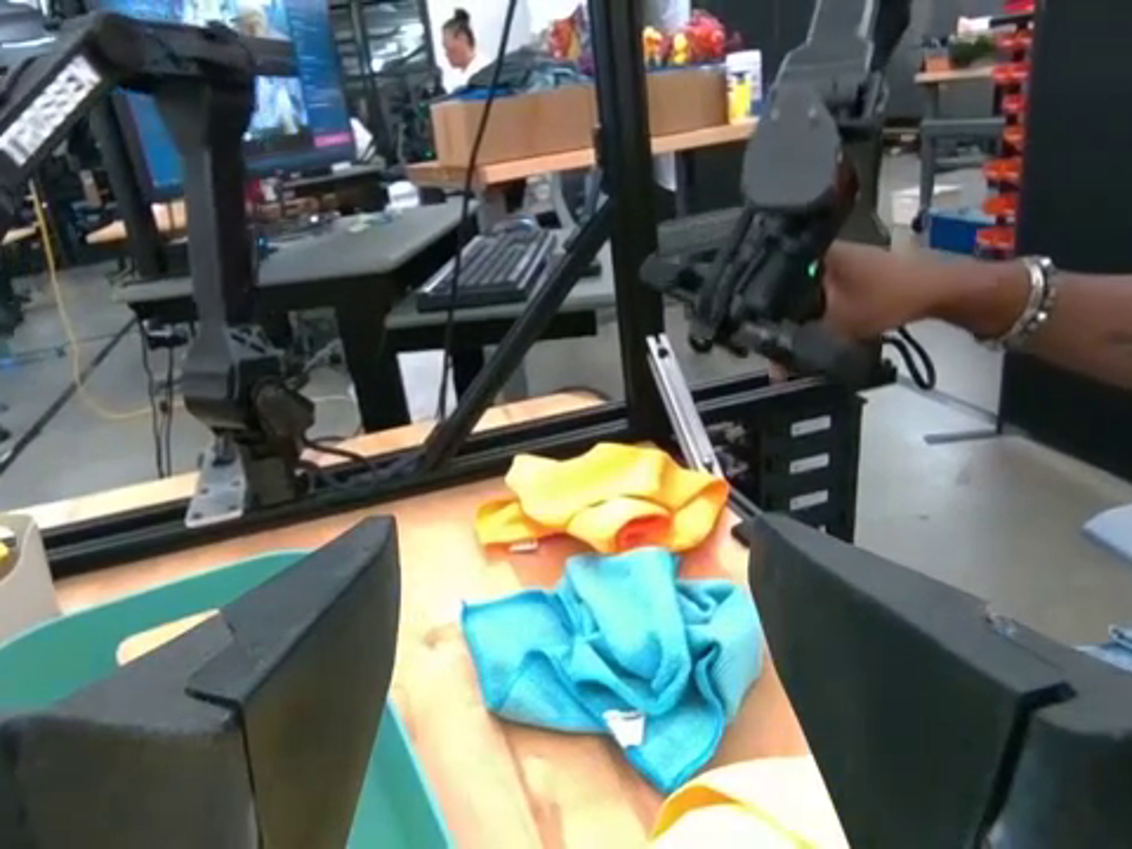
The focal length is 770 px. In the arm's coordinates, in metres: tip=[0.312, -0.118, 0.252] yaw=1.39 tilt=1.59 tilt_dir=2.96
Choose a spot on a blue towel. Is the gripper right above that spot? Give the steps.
Blue towel: at (616, 656)
Going straight down, the gripper lands: below the image
Error right in the image ~ 0.020 m
Error up in the image ~ 0.266 m
Image right, in the arm's axes = (cos(yaw), sin(yaw)) = (cos(1.39), sin(1.39)) = (0.180, 0.984)
Image up, in the arm's axes = (-sin(yaw), cos(yaw)) = (-0.984, 0.180)
Move = error right * image right + error up * image up = 0.020 * (0.180, 0.984) + 0.266 * (-0.984, 0.180) = (-0.258, 0.068) m
New position = tip + move = (0.312, -0.118) + (-0.258, 0.068) = (0.054, -0.050) m
Length of the move = sqrt((-0.258)**2 + 0.068**2) = 0.267 m
Lined up (within 0.02 m)? 0.267 >= 0.02, so no
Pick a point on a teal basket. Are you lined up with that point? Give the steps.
Teal basket: at (57, 659)
Going straight down, the gripper lands: below the image
Error right in the image ~ -0.258 m
Error up in the image ~ 0.221 m
Image right, in the arm's axes = (cos(yaw), sin(yaw)) = (cos(1.39), sin(1.39)) = (0.180, 0.984)
Image up, in the arm's axes = (-sin(yaw), cos(yaw)) = (-0.984, 0.180)
Move = error right * image right + error up * image up = -0.258 * (0.180, 0.984) + 0.221 * (-0.984, 0.180) = (-0.264, -0.214) m
New position = tip + move = (0.312, -0.118) + (-0.264, -0.214) = (0.048, -0.332) m
Length of the move = sqrt((-0.264)**2 + (-0.214)**2) = 0.340 m
Lined up (within 0.02 m)? 0.340 >= 0.02, so no
